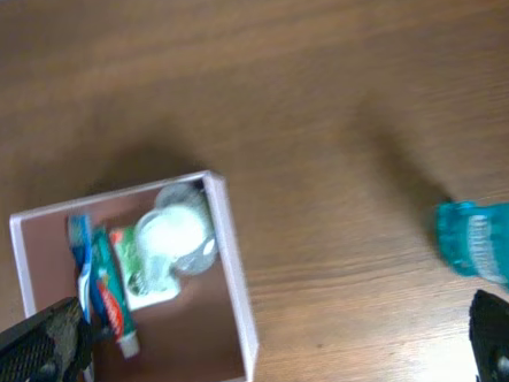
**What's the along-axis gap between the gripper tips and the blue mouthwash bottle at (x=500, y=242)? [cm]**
around 17.8 cm

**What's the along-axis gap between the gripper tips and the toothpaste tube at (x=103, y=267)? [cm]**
around 26.4 cm

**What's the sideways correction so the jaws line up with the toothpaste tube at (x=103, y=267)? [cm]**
left 17.9 cm

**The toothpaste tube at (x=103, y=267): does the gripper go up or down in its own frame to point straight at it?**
down

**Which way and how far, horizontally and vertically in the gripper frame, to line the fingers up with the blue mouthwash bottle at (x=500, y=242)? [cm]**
right 18.8 cm, then down 9.5 cm

